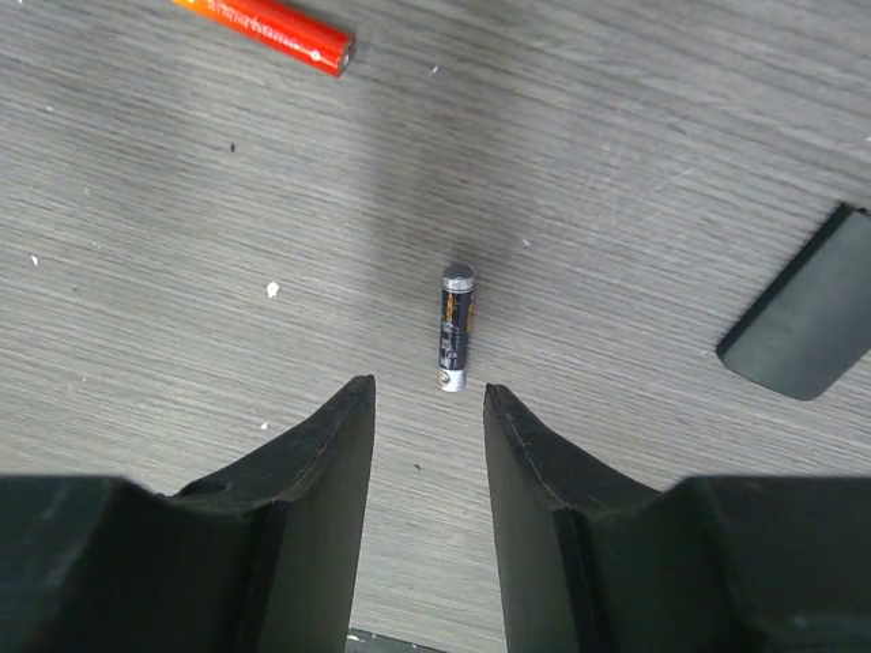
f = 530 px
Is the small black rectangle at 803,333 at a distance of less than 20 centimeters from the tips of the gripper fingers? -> Yep
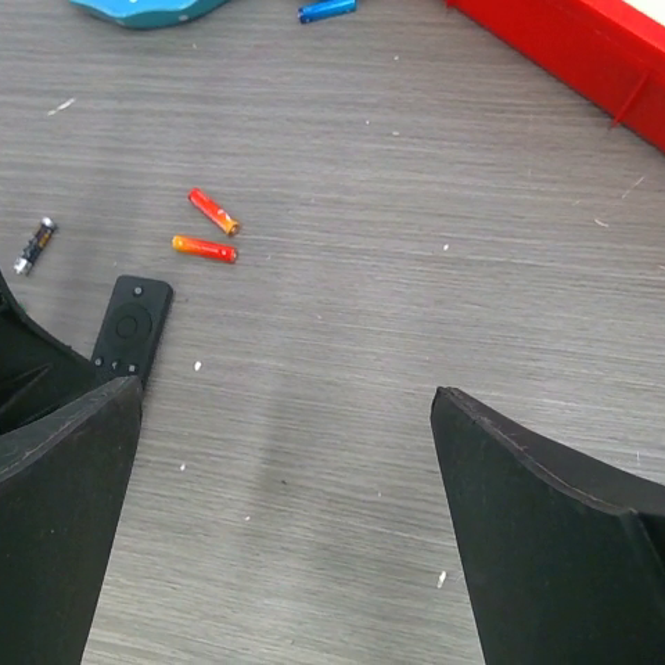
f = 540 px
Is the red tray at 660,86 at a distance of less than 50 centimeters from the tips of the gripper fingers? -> Yep
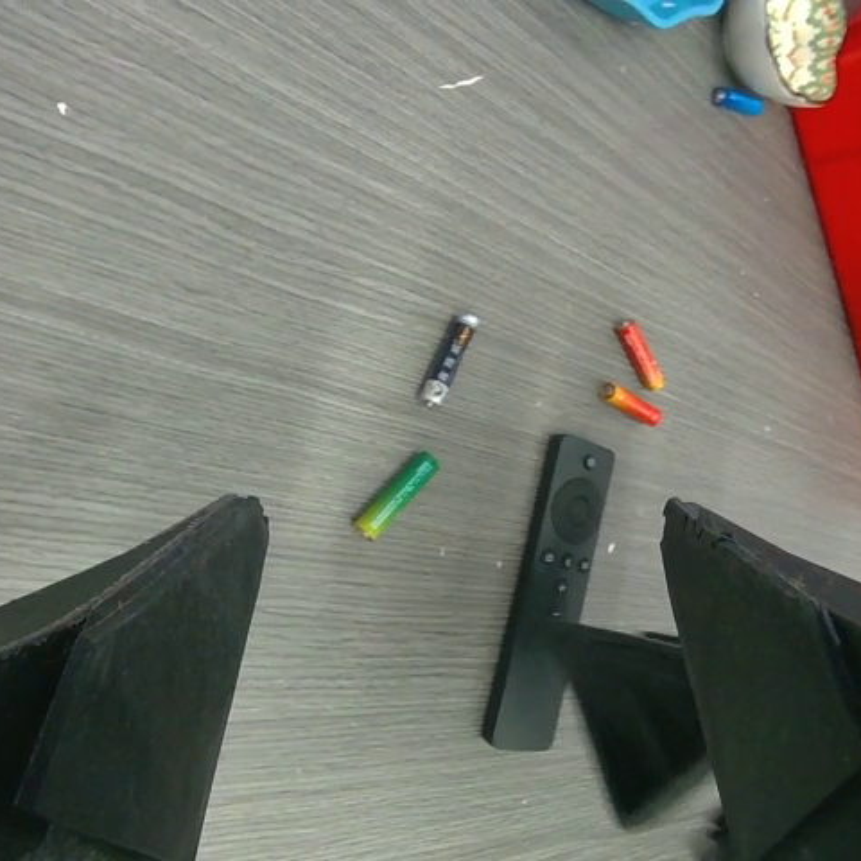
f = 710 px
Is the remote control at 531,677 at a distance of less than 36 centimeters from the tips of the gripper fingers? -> Yep
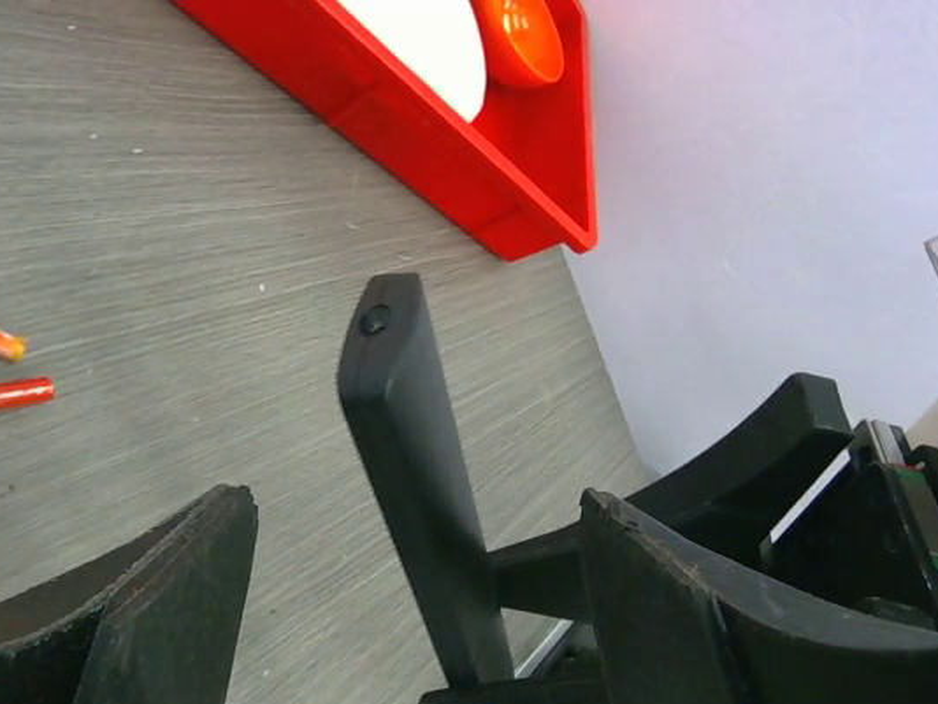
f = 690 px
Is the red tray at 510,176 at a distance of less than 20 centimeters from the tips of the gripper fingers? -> Nope
